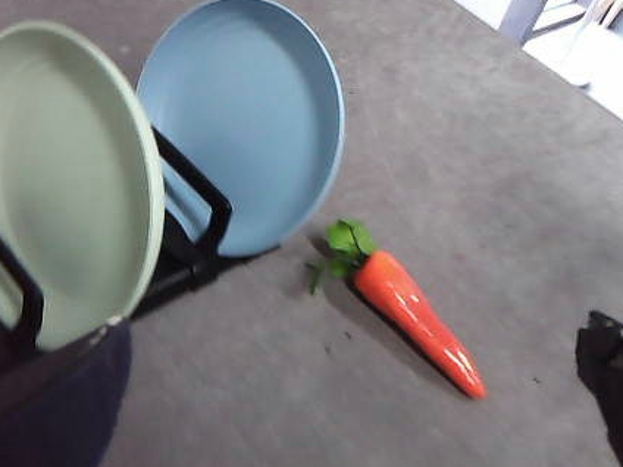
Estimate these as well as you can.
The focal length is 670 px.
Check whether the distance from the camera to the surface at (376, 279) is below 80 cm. Yes.
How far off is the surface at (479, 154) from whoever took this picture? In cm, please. 76.0
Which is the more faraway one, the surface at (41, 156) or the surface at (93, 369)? surface at (41, 156)
